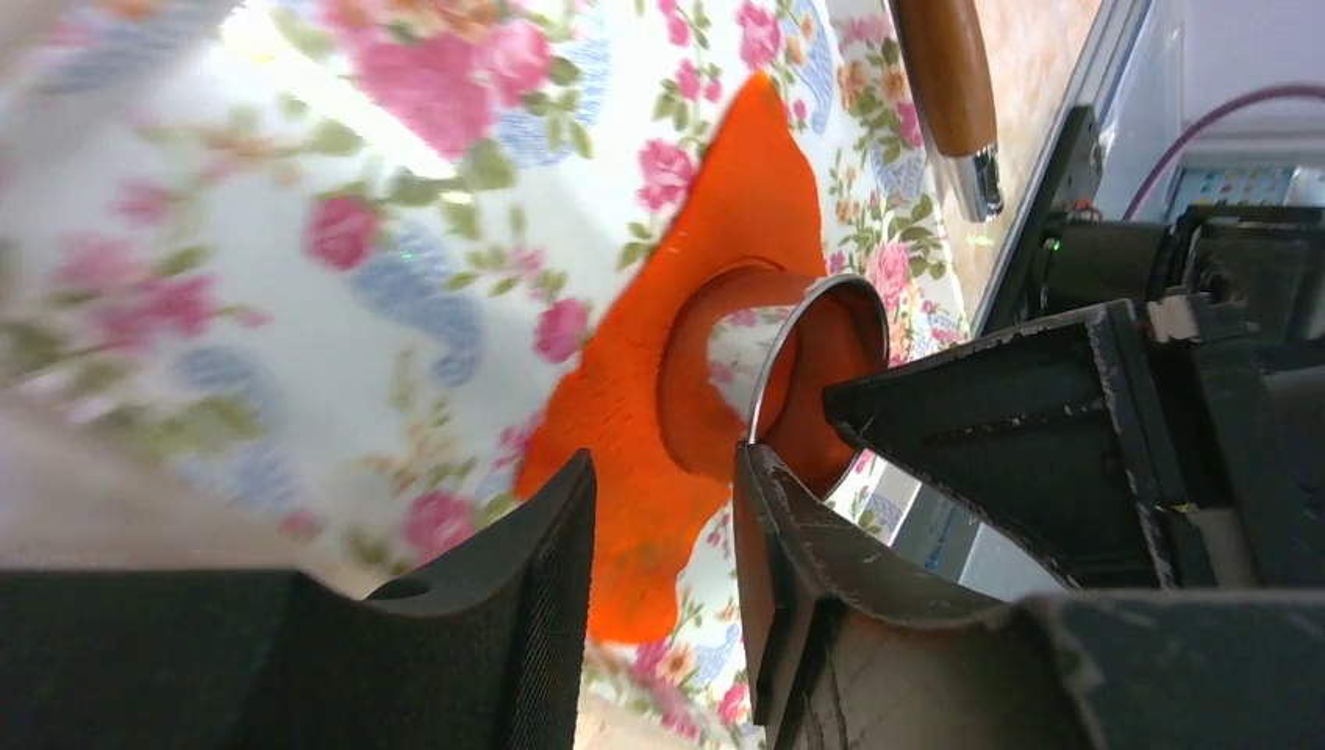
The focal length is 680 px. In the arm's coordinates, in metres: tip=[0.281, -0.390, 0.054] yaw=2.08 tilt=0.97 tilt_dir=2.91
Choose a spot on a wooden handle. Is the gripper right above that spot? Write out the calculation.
Wooden handle: at (941, 63)
Spot straight below the gripper: (580, 429)
Error right in the picture ≈ 0.155 m
Error up in the picture ≈ 0.109 m
Picture right, in the arm's axes = (cos(yaw), sin(yaw)) = (cos(2.08), sin(2.08)) = (-0.487, 0.873)
Picture up, in the arm's axes = (-sin(yaw), cos(yaw)) = (-0.873, -0.487)
Move = error right × picture right + error up × picture up = 0.155 × (-0.487, 0.873) + 0.109 × (-0.873, -0.487) = (-0.171, 0.082) m
New position = tip + move = (0.281, -0.390) + (-0.171, 0.082) = (0.110, -0.308) m
Length of the move = √((-0.171)² + 0.082²) = 0.190 m
Lined up (within 0.02 m)? 0.190 ≥ 0.02, so no
